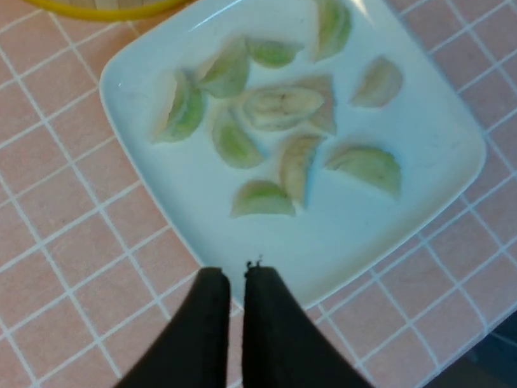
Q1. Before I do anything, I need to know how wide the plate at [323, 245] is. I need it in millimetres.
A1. That'd be about 241 mm.

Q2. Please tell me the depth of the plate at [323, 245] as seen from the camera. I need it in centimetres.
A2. Estimated at 42 cm.

